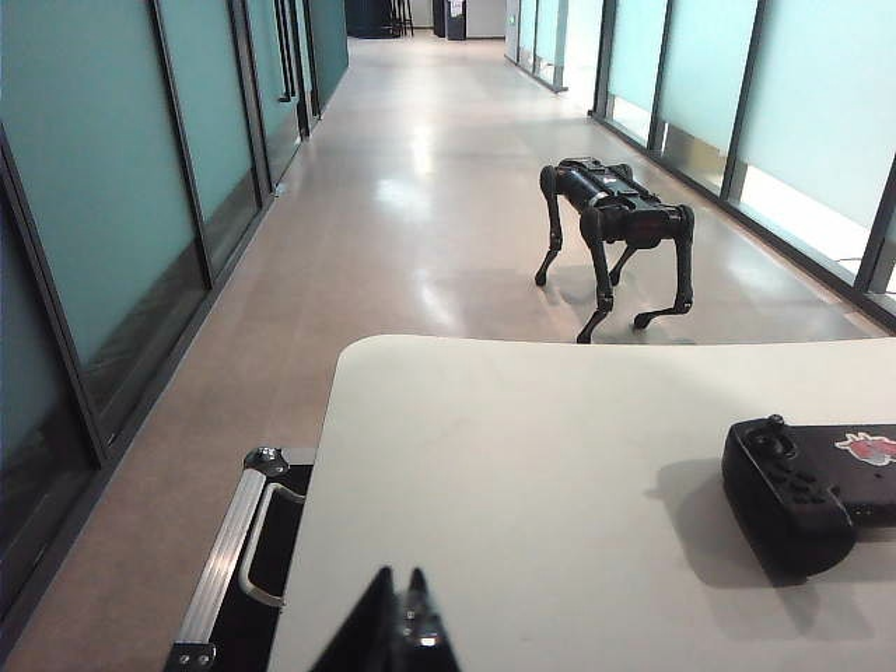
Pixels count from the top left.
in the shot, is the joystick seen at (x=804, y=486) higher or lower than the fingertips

Higher.

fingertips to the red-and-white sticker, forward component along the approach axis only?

Around 0.272 meters.

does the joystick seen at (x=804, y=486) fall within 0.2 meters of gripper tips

No.

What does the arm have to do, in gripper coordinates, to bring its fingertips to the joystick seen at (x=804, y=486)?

0.206 meters to the right, 0.175 meters down, 0.219 meters forward.

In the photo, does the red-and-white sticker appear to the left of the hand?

No.

